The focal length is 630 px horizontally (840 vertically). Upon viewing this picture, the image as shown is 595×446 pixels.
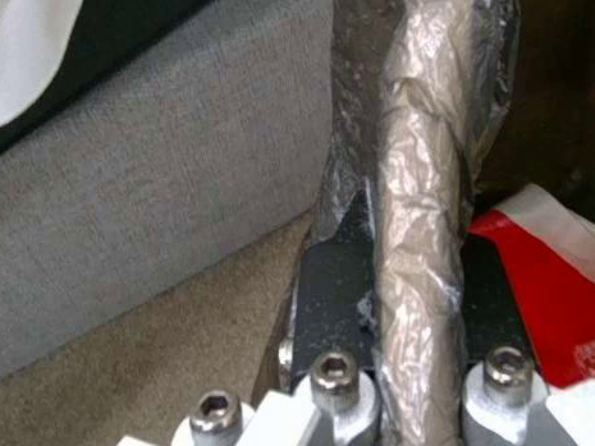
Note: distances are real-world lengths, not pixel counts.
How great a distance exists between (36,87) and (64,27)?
0.082 ft

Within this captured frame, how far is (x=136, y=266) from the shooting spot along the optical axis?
1.751 feet

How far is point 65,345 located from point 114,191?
0.15 m

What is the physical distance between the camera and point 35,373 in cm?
56.3

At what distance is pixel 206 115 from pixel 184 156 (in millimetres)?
31

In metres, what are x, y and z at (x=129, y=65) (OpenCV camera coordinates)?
(-0.111, -0.079, 0.422)

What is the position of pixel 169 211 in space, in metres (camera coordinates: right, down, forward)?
(-0.102, -0.008, 0.510)

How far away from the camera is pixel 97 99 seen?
1.377 ft

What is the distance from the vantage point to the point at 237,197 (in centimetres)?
53.4

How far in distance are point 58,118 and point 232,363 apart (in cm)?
21.9

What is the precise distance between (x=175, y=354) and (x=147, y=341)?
2.7 cm

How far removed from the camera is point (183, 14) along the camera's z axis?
0.41m

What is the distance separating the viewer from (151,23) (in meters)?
0.40

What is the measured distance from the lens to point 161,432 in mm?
538

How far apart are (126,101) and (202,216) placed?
4.85 inches

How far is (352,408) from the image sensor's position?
0.10 m

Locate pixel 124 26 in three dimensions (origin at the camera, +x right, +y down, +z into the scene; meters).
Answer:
(-0.107, -0.093, 0.393)

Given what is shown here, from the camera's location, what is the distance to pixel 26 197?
44.4cm
